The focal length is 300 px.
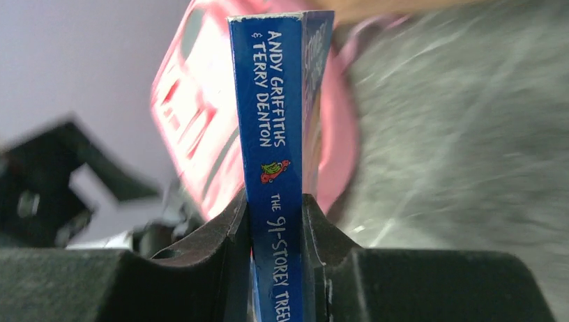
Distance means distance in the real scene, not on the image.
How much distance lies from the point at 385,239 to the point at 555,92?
19.7cm

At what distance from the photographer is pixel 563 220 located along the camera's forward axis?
0.215 meters

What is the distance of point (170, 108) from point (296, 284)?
20.56 inches

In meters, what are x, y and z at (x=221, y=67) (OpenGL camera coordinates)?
(-0.097, 0.144, -0.465)

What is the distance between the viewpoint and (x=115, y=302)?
0.036 m

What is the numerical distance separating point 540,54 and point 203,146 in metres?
0.424

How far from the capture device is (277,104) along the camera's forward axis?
4.08 inches

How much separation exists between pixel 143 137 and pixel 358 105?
63.3 centimetres

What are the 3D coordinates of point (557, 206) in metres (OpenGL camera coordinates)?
(0.202, -0.034, -0.218)

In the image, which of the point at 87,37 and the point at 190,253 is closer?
the point at 190,253

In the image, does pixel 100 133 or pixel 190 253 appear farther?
pixel 100 133

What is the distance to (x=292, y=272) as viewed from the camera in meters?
0.132

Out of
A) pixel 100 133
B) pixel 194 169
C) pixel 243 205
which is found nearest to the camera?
pixel 243 205

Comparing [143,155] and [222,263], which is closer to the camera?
[222,263]

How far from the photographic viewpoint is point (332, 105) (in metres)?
0.362

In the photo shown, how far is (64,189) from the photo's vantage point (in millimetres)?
298

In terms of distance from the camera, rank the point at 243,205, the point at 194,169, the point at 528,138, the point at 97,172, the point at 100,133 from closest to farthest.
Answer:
the point at 243,205, the point at 528,138, the point at 97,172, the point at 194,169, the point at 100,133

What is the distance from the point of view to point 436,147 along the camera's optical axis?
293 mm

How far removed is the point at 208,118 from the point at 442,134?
0.351 m

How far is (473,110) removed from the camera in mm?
270

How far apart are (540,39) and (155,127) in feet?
2.628

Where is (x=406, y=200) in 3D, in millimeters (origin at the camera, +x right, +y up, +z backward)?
(127, -41, -312)

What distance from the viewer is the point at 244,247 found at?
0.107m
